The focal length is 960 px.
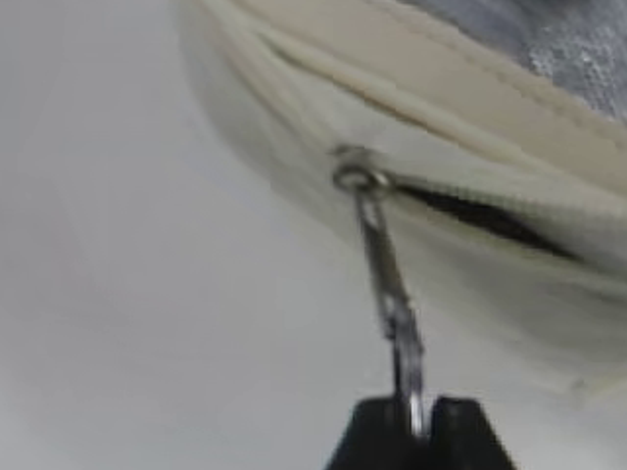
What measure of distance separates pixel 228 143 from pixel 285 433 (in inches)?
3.52

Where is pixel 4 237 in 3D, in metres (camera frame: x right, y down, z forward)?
(-0.093, 0.001, 0.302)

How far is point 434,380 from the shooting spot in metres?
0.270

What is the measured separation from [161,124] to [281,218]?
4.9 centimetres

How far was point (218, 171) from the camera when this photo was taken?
0.296 meters

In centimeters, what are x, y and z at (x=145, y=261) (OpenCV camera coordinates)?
(-5.0, 0.8, 29.3)

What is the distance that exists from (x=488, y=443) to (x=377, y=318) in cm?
17.2

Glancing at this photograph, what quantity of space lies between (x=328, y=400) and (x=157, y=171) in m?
0.088

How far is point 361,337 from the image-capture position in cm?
27.6

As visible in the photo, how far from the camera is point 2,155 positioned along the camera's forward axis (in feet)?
1.015

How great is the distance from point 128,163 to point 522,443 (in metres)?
0.144

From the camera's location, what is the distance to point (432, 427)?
0.108 m

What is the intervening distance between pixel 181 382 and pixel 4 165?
9.0cm

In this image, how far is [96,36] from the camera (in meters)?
0.315

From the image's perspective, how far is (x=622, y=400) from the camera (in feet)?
0.855

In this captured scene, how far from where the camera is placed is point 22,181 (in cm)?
30.6

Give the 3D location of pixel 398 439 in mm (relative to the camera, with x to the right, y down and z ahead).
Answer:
(9, 22, 105)

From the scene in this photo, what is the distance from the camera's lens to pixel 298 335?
0.916 feet
